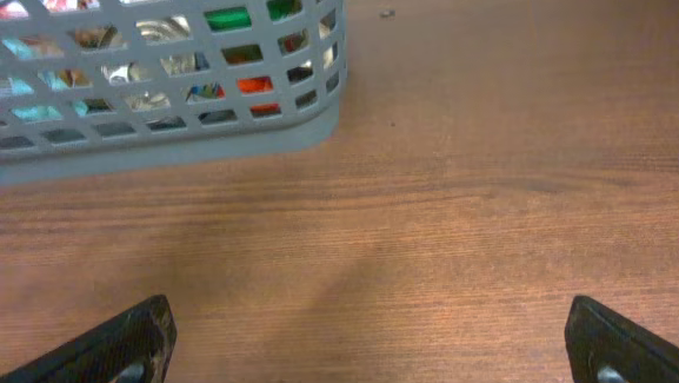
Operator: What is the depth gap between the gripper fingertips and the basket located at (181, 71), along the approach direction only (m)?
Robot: 0.172 m
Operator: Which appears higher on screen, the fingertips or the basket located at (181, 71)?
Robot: the basket located at (181, 71)
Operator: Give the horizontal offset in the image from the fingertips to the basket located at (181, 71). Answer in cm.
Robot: left 12.1 cm
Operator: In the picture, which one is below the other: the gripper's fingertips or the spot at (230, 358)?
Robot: the spot at (230, 358)
